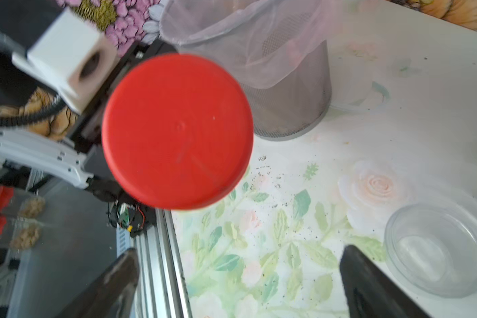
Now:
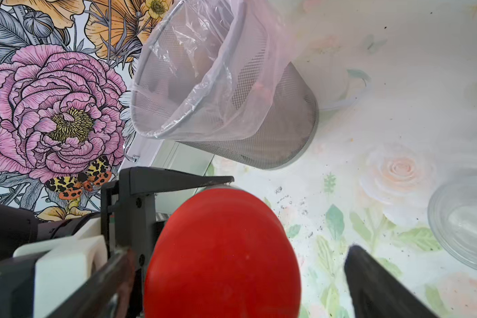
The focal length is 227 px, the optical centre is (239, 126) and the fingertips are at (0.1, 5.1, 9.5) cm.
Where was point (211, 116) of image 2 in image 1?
[239, 49]
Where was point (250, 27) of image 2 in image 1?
out of view
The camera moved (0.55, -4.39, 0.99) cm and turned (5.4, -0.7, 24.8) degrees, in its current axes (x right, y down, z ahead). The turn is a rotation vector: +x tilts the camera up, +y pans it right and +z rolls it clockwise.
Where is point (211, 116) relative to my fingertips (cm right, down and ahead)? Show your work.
Match in image 1: (239, 49)
Lens distortion: small, but non-square pixels can throw off triangulation
Depth ≈ 27.7 cm
Right of the camera = (x - centre x) · depth / focal length = (211 - 239) · 27.7 / 227 = -3.4 cm
Down from the camera = (y - centre y) · depth / focal length = (116 - 126) · 27.7 / 227 = -1.2 cm
Offset = (right, down, depth) - fingertips = (-3.4, -1.2, 27.7) - (0.1, 5.1, 9.5) = (-3.5, -6.3, 18.2) cm
If I closed now, would that point be between the fingertips? no
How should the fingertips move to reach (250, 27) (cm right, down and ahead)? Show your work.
Match in image 1: out of view, so can't triangulate
Depth ≈ 27.4 cm
Right of the camera ≈ 1.3 cm
Down from the camera ≈ -11.1 cm
Offset = (right, down, depth) - fingertips = (1.3, -11.1, 27.4) - (0.1, 5.1, 9.5) = (1.2, -16.2, 17.9) cm
If I closed now, would that point be between the fingertips? no
